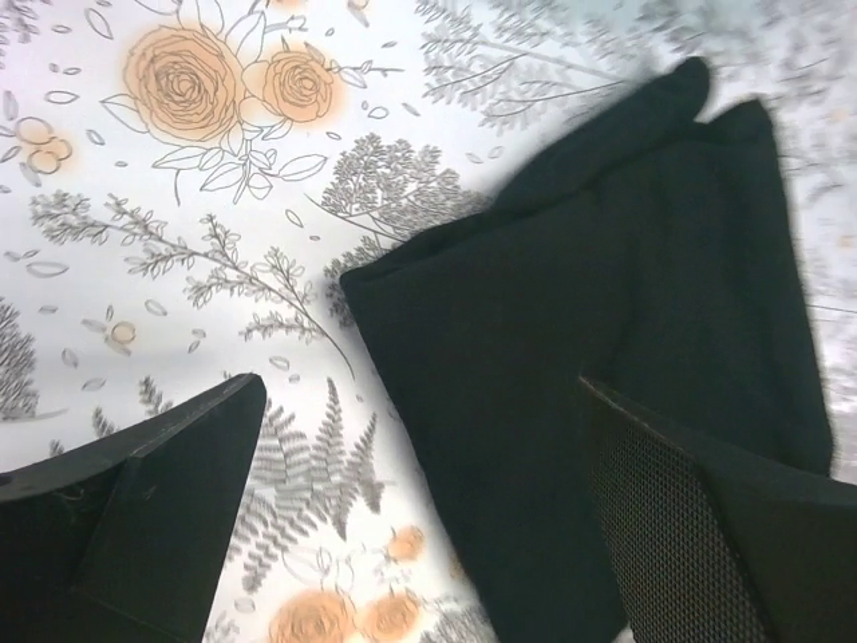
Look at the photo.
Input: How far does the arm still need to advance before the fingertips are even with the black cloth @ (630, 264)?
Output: 11.9 centimeters.
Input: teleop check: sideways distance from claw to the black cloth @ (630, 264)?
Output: Right by 11.2 centimeters.
